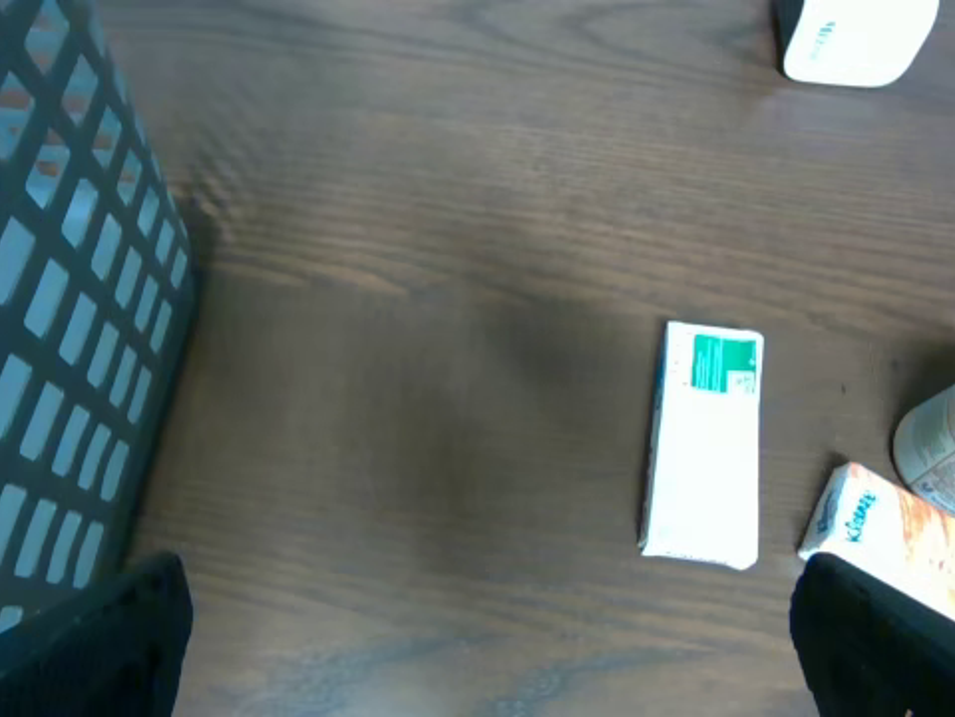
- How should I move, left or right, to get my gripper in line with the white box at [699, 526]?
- right
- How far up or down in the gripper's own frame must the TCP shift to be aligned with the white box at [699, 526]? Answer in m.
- 0.132 m down
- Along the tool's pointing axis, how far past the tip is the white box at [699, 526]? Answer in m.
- 0.168 m
